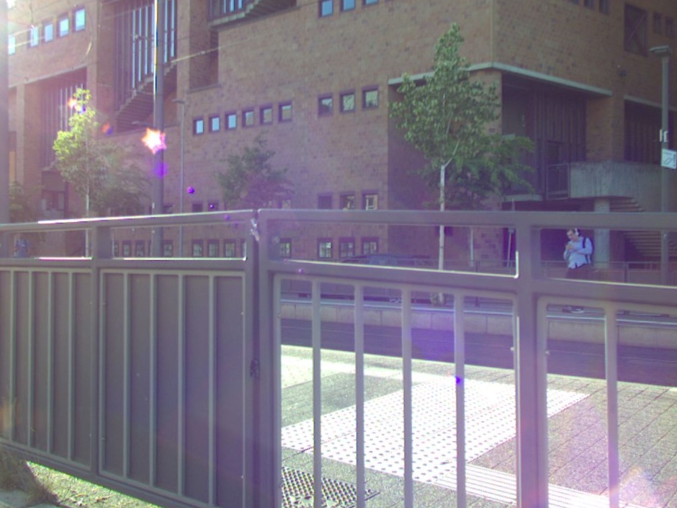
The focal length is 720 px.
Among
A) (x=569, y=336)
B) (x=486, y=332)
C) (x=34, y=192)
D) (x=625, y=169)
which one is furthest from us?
(x=34, y=192)

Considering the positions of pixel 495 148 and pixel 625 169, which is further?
pixel 625 169

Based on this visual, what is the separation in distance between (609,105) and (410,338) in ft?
84.3

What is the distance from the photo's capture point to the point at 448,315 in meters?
12.5

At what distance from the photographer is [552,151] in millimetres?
37461

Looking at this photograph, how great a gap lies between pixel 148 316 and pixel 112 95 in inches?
1249

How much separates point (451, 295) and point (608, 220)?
18.5 meters

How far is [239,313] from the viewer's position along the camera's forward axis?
15.2 metres

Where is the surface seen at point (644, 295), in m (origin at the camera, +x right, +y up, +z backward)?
(5.47, -0.72, -13.69)

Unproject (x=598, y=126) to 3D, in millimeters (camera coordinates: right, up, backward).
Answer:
(11787, 5687, -34269)

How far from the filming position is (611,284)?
45.9ft

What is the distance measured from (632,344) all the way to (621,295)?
322 cm

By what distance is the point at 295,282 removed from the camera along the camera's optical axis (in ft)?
59.1

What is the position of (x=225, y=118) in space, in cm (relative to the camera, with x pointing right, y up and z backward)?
(-583, 674, -3634)

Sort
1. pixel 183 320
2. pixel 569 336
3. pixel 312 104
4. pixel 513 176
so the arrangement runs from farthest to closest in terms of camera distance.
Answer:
1. pixel 312 104
2. pixel 513 176
3. pixel 183 320
4. pixel 569 336

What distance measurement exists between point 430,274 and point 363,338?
15.4 feet

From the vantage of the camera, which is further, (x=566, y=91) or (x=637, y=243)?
(x=637, y=243)

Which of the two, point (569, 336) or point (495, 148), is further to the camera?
point (495, 148)

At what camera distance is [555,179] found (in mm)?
32035

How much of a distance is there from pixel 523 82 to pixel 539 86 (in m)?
1.11

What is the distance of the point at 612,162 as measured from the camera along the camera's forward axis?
99.4ft

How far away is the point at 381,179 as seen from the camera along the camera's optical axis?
30.9m

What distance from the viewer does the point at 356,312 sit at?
13542mm
